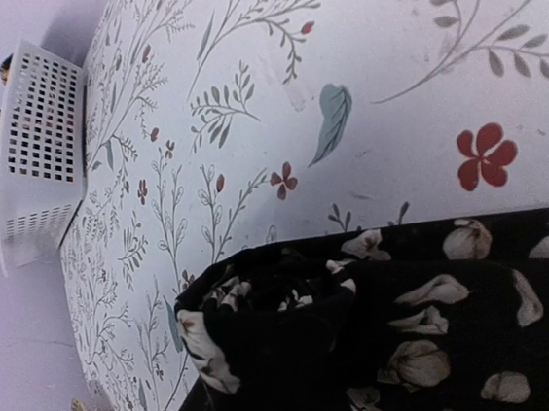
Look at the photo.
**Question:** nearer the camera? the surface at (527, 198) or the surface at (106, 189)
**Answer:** the surface at (527, 198)

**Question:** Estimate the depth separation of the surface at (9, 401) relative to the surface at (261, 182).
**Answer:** about 22.6 centimetres

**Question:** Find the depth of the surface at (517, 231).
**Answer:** about 6.2 centimetres

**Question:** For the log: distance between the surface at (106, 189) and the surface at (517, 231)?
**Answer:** about 29.8 centimetres

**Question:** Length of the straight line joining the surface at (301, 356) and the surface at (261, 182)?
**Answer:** about 7.4 centimetres

